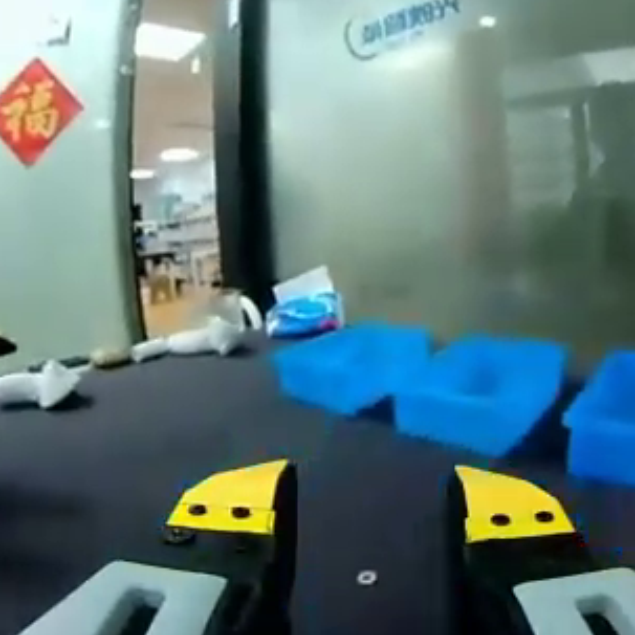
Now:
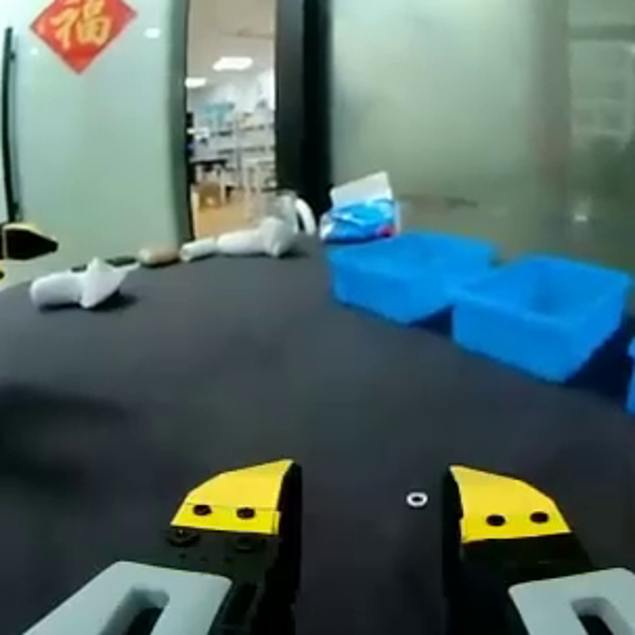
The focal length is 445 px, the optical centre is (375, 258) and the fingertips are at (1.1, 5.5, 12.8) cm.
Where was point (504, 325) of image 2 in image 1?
[443, 409]
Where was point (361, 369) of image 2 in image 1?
[307, 461]
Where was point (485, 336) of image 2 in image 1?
[426, 421]
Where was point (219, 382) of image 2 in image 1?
[176, 475]
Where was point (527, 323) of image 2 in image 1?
[465, 405]
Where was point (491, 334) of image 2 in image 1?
[432, 418]
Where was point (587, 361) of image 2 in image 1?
[526, 434]
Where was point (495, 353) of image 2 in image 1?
[437, 436]
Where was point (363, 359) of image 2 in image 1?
[312, 448]
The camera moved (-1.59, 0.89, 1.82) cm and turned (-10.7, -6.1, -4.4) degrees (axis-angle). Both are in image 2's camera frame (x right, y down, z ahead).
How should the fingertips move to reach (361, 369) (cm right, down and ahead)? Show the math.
In image 1: (307, 461)
Lens distortion: too large to triangulate
Estimated depth ≈ 34.1 cm
Right of the camera ≈ -1.1 cm
Down from the camera ≈ 8.7 cm
Offset = (right, down, depth) − fingertips = (-1.1, 8.7, 34.1) − (1.1, 5.5, 12.8) = (-2.2, 3.2, 21.3) cm
Between the fingers? no
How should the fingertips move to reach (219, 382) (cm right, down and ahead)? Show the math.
In image 1: (176, 475)
Lens distortion: too large to triangulate
Estimated depth ≈ 31.6 cm
Right of the camera ≈ -12.0 cm
Down from the camera ≈ 9.5 cm
Offset = (right, down, depth) − fingertips = (-12.0, 9.5, 31.6) − (1.1, 5.5, 12.8) = (-13.1, 4.0, 18.8) cm
Between the fingers? no
